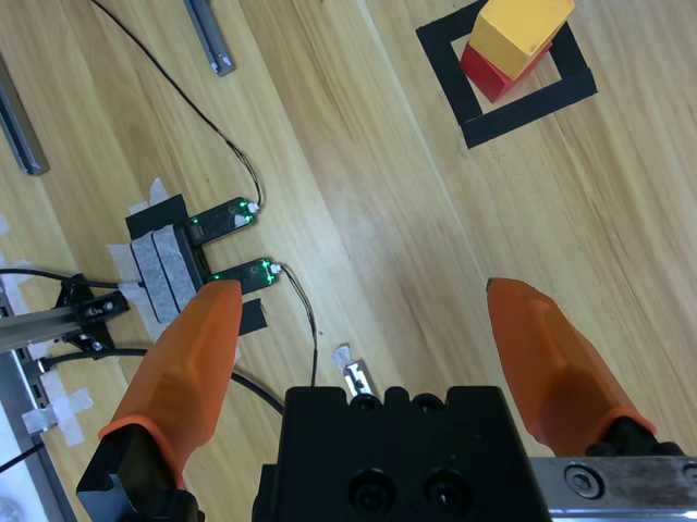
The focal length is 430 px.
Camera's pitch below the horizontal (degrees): 83
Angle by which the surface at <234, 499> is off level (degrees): 0
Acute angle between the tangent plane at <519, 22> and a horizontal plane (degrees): 0
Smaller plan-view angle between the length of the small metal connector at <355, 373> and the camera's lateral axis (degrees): 60
